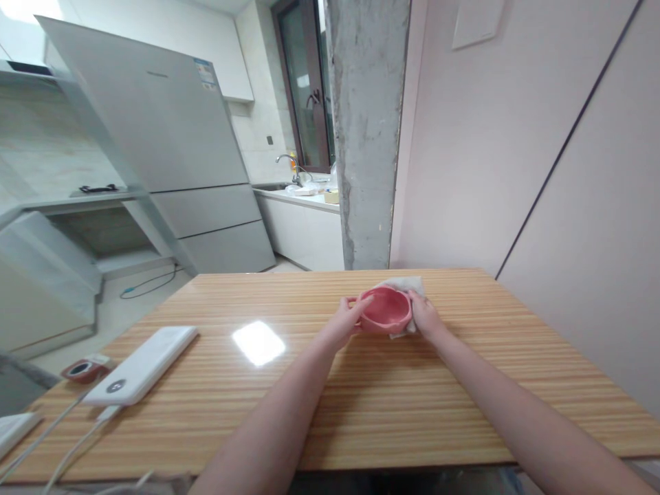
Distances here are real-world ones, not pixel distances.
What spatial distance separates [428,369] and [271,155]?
8.154ft

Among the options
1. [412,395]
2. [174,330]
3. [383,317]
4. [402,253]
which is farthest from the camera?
[402,253]

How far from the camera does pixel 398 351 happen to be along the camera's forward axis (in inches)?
14.72

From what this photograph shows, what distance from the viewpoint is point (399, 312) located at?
0.409 m

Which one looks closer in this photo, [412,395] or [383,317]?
[412,395]

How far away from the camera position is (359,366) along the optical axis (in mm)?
356

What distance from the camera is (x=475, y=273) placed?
0.552 meters

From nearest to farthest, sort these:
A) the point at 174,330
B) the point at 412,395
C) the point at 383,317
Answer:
the point at 412,395, the point at 383,317, the point at 174,330

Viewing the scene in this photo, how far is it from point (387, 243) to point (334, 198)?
503mm

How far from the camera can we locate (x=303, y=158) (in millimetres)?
2067

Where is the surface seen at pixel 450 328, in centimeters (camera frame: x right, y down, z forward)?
(24.9, 21.8, 40.8)

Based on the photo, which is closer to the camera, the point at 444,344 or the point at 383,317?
the point at 444,344

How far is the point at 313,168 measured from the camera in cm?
201.7

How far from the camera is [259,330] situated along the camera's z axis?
51.6 centimetres

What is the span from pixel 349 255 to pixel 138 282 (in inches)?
81.76

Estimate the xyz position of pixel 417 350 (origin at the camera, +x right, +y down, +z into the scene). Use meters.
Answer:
(0.160, 0.246, 0.370)

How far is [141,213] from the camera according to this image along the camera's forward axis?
5.753ft

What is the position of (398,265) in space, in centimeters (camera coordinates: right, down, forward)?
(29.6, 10.1, 87.1)

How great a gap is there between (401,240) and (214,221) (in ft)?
4.089

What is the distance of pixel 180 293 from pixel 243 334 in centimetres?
24.3

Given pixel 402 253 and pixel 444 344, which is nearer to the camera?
pixel 444 344

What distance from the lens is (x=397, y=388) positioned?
12.35 inches

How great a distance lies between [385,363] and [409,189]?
0.625 m
